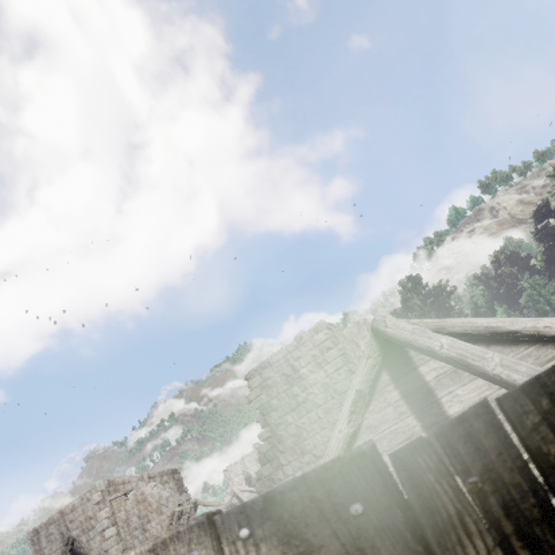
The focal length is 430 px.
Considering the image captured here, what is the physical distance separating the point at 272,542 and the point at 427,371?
8.65 metres

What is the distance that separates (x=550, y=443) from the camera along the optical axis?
18.1 inches

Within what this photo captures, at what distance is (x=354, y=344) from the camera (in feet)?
70.2

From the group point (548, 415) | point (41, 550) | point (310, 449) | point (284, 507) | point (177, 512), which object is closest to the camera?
point (548, 415)

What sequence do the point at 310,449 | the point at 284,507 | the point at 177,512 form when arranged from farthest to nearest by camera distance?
the point at 177,512 → the point at 310,449 → the point at 284,507

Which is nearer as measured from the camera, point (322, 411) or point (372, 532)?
point (372, 532)

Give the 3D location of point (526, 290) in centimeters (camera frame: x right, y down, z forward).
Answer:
(2973, 211, 5481)

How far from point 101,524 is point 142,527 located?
207 centimetres

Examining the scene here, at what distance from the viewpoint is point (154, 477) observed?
22.3m

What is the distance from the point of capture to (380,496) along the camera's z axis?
516mm

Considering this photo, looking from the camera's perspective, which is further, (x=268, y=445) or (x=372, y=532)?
(x=268, y=445)

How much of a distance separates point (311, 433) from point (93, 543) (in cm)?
1199

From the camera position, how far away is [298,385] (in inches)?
680

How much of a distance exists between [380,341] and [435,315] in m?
54.0

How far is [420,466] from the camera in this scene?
19.4 inches

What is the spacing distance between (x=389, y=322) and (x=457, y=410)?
202 centimetres

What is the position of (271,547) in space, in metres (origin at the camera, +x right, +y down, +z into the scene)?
(-0.01, 0.36, 0.53)

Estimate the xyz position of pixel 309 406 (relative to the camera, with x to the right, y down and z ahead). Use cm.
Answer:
(121, 523, 1683)

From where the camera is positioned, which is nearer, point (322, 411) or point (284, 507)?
point (284, 507)

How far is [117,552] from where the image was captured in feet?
58.3

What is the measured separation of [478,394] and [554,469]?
8.57m

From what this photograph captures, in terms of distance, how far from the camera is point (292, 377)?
17.4 meters

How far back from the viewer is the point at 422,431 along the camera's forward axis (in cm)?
831
